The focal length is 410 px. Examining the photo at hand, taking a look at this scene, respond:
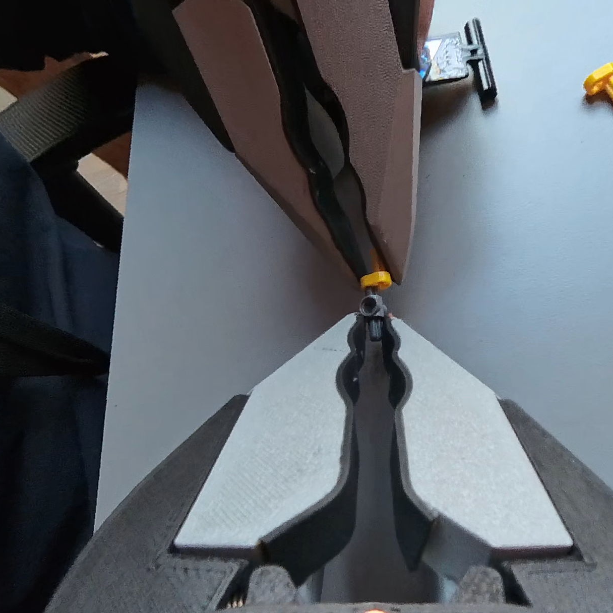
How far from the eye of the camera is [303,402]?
0.304 feet

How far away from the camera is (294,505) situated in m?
0.067

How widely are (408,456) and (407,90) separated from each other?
0.101m

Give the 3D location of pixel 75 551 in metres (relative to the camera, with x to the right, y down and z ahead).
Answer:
(-0.122, 0.136, 0.228)

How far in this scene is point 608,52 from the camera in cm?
15.4

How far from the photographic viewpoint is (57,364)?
0.239 metres

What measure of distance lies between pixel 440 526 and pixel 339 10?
5.15 inches

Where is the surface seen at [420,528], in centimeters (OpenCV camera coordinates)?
(2.0, 3.9, 6.4)

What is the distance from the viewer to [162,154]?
283 mm

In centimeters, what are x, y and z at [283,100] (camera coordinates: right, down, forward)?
(-0.5, -6.1, 13.7)

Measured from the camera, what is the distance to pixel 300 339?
17.8 centimetres

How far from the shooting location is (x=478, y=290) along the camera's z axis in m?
0.144

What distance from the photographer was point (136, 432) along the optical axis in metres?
0.206

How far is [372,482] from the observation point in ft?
0.448
